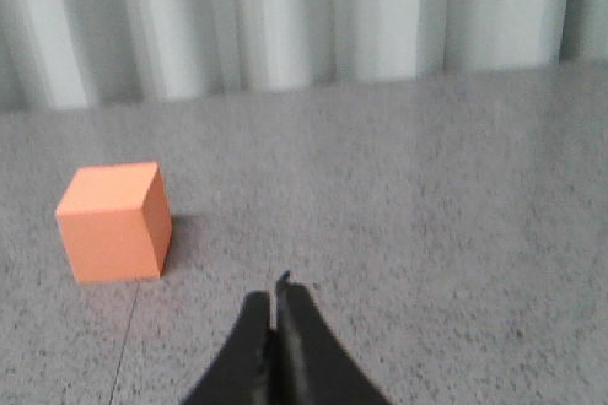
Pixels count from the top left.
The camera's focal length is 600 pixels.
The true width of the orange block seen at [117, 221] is 3 in.
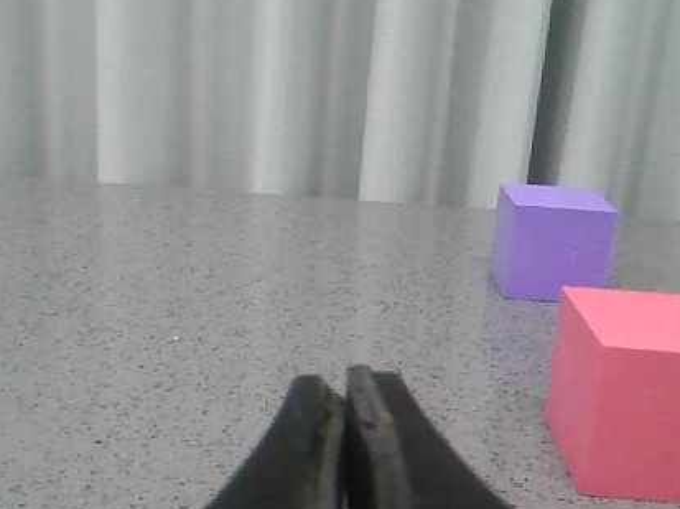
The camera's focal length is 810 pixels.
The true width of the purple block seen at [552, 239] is 3 in.
